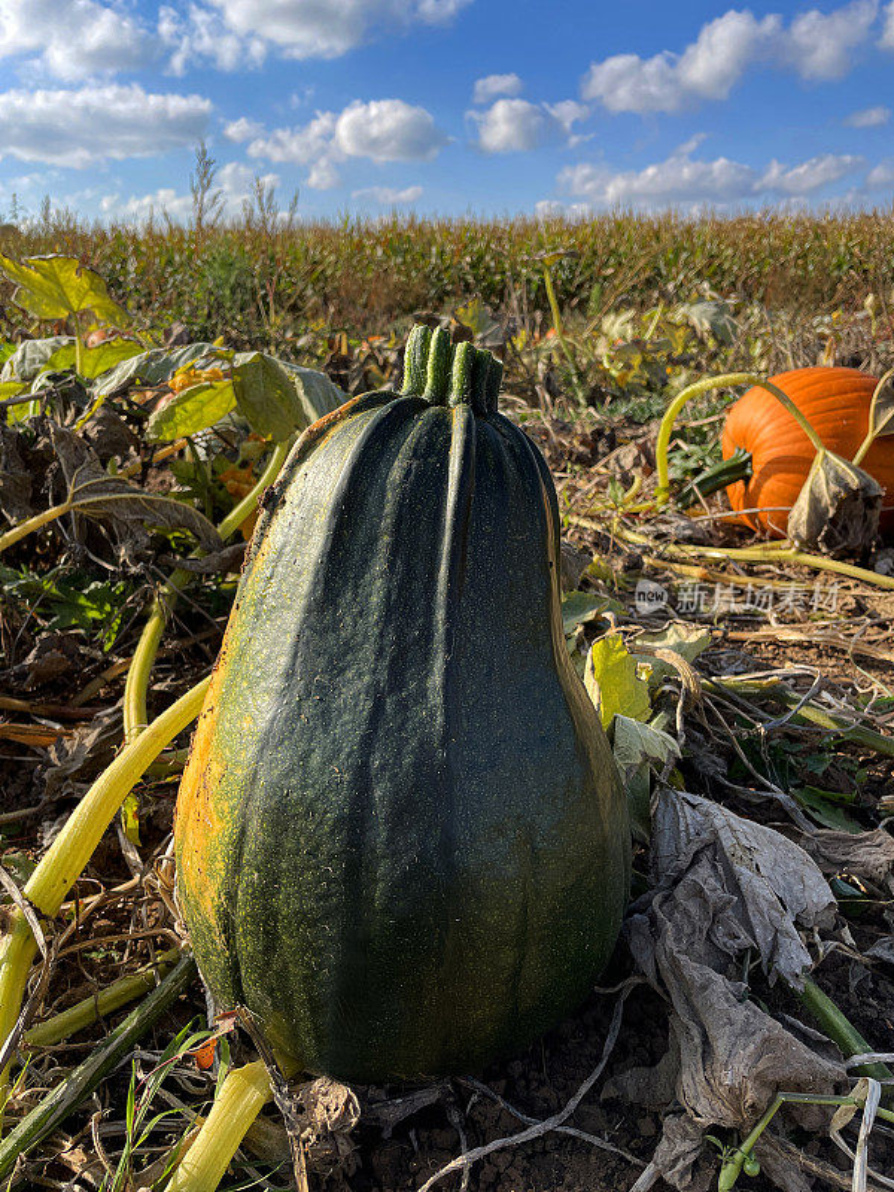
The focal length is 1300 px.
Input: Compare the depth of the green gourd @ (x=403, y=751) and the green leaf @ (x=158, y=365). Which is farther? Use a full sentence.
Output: In terms of distance to the camera, between the green gourd @ (x=403, y=751) and the green leaf @ (x=158, y=365) the larger belongs to the green leaf.
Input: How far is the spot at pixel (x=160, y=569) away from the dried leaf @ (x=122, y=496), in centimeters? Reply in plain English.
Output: Straight-line distance, the spot at pixel (x=160, y=569) to the dried leaf @ (x=122, y=496): 9.7 centimeters.
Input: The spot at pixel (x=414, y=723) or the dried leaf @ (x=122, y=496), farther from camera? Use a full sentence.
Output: In terms of distance to the camera, between the spot at pixel (x=414, y=723) and the dried leaf @ (x=122, y=496) the larger belongs to the dried leaf @ (x=122, y=496).
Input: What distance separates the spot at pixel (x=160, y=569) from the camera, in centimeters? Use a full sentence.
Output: From the lens, the spot at pixel (x=160, y=569) is about 96.9 centimeters away.
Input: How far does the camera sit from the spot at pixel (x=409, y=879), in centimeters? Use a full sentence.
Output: The depth of the spot at pixel (x=409, y=879) is 60.6 centimeters.
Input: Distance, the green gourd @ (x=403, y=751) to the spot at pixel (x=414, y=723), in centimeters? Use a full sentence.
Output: The spot at pixel (x=414, y=723) lies at a distance from the green gourd @ (x=403, y=751) of about 1.4 centimeters.
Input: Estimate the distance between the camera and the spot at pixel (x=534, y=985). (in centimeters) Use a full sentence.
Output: The spot at pixel (x=534, y=985) is at a depth of 63.5 centimeters.
